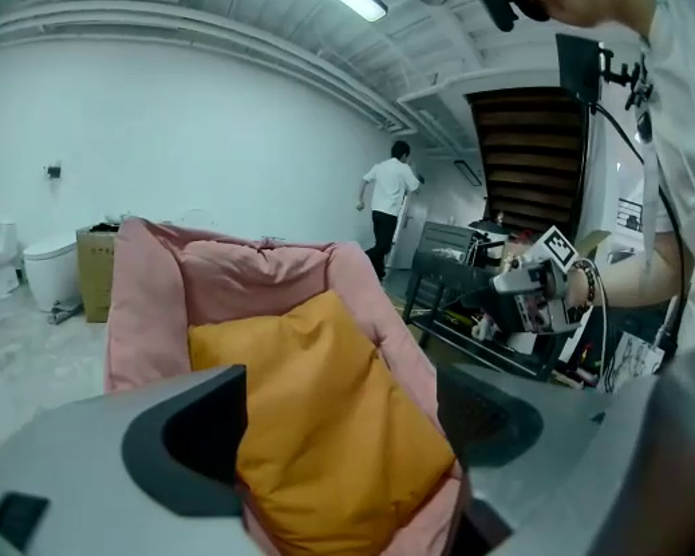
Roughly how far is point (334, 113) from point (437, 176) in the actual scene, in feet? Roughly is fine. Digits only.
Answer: 8
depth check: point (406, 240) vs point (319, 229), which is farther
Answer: point (406, 240)
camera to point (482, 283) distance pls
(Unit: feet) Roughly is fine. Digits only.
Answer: 3
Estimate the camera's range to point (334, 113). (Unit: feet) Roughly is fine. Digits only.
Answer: 7
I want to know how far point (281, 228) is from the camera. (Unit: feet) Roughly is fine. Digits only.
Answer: 7
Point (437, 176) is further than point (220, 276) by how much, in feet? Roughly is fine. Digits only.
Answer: 11
